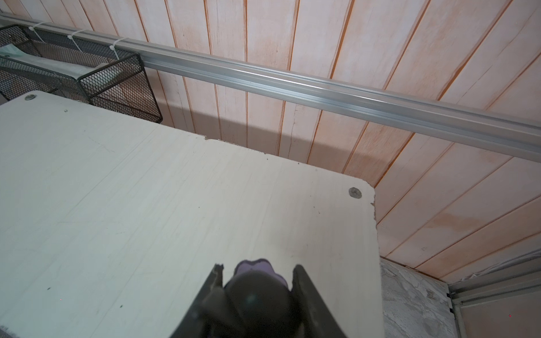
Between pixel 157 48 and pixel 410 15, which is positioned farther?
pixel 157 48

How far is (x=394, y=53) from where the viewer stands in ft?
0.839

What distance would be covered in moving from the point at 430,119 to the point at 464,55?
0.072 meters

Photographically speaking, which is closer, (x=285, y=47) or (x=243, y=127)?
(x=285, y=47)

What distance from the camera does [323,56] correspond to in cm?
28.5

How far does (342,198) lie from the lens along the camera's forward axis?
195mm

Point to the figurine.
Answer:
(257,282)

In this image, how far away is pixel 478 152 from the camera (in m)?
0.299

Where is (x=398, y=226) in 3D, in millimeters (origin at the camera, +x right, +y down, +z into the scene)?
(281, 119, 443)

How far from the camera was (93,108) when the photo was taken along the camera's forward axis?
10.38 inches

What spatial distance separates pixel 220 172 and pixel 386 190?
34.6 centimetres

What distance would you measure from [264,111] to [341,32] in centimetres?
17.2

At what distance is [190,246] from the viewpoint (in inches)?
6.15

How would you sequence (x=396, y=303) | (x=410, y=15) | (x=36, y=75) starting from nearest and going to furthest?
1. (x=410, y=15)
2. (x=36, y=75)
3. (x=396, y=303)

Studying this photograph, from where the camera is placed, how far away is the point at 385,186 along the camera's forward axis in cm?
39.3

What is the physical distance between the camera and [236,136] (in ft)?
1.471

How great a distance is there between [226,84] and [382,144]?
283 mm

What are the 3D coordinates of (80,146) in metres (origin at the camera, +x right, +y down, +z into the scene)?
(-0.229, -0.025, 0.217)
